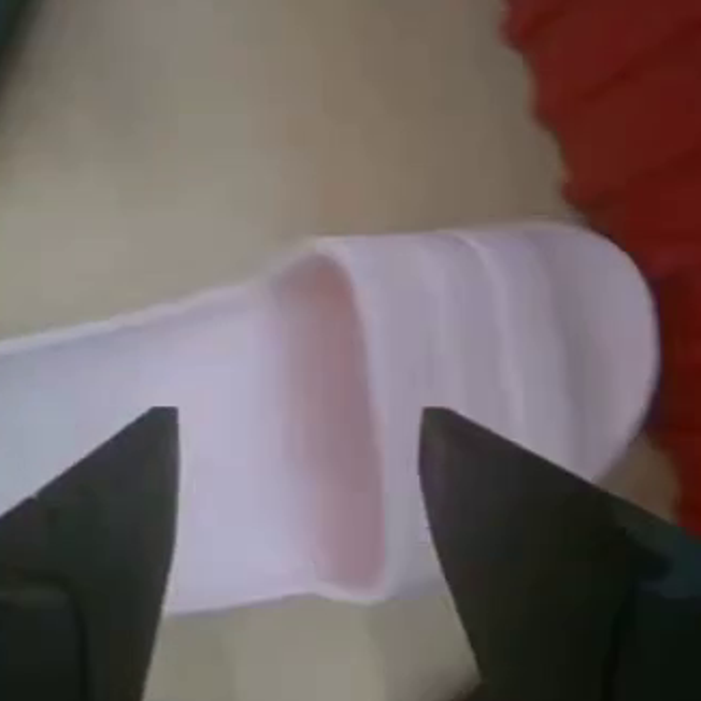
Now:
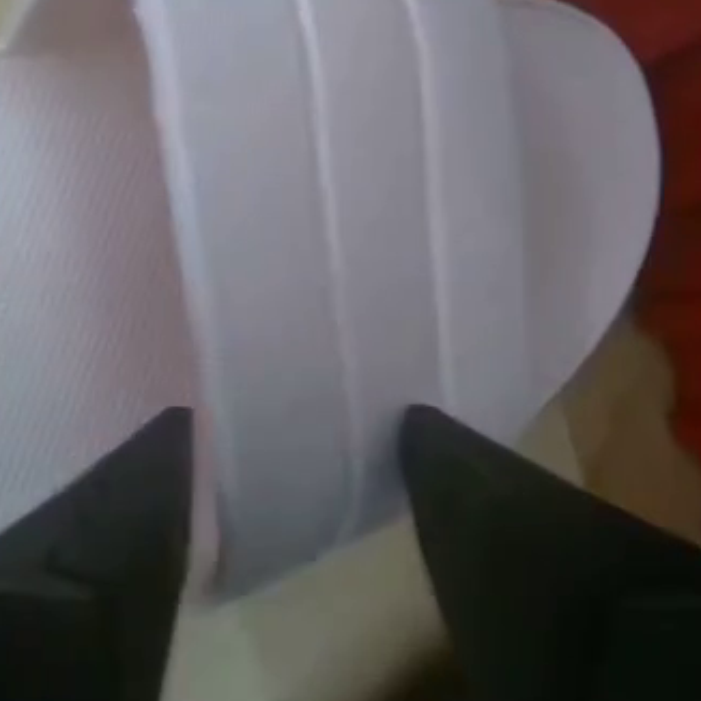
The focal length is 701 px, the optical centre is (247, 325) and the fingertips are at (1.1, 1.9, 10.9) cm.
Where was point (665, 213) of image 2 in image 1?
[670, 371]
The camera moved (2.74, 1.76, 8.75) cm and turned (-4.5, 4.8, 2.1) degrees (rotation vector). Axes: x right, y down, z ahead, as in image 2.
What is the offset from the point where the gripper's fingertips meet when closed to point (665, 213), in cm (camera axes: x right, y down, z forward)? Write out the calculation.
In image 1: (670, 371)
Lens distortion: small
With the camera's turn undone = (670, 371) rotated by (4.5, -4.8, -2.1) degrees = (593, 301)
Parallax in y = 301 - 213 = 88 px
Pixels from centre = 301 - 325 = -24 px
Depth = (focal length · move down - pixels from centre · move ahead) / parallax = (701 · 1.76 - (-24) · 8.75) / 88 = (1233.76 - (-210)) / 88 = 1443.76 / 88 = 16.4 cm
Right of the camera = (x - centre x) · depth / focal length = (665 - 247) · 16.4 / 701 = 9.8 cm
Down from the camera = (y - centre y) · depth / focal length = (213 - 325) · 16.4 / 701 = -2.6 cm
Offset = (right, down, depth) - fingertips = (9.8, -2.6, 16.4) - (1.1, 1.9, 10.9) = (8.7, -4.5, 5.5) cm
Would closing now pinch that exact spot? no
